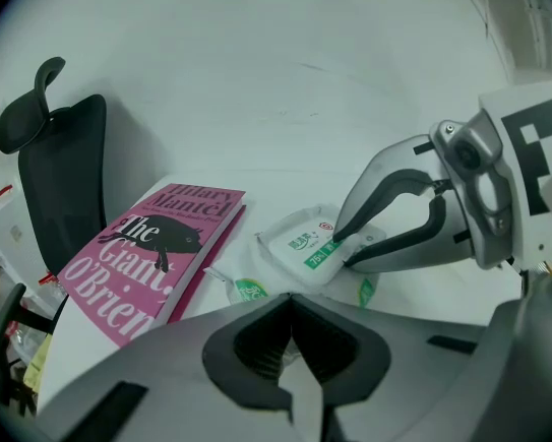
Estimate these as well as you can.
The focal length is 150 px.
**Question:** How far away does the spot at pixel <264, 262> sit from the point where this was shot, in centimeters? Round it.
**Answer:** 14

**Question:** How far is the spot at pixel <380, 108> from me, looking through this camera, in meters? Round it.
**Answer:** 0.38

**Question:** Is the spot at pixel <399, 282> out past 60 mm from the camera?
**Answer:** Yes

